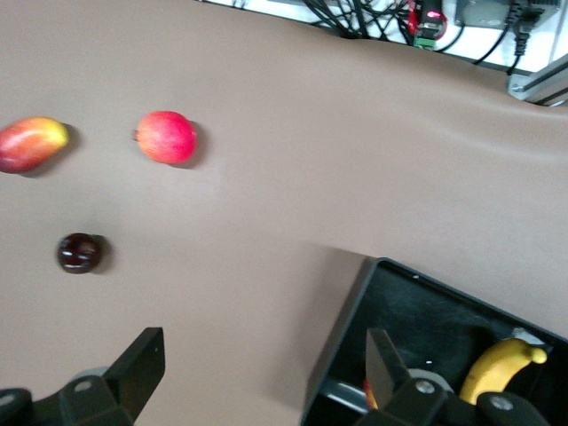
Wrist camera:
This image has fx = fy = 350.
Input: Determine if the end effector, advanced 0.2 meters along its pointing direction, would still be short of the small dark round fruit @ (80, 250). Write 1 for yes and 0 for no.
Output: 1
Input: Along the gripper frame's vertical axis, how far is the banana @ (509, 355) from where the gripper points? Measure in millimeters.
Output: It's 146 millimeters down.
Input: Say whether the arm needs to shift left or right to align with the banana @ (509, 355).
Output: Right, as far as I can tell.
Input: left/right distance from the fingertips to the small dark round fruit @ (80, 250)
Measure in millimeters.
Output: Estimate: 285 millimeters left.
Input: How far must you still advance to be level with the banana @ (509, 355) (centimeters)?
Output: Roughly 27 centimeters.
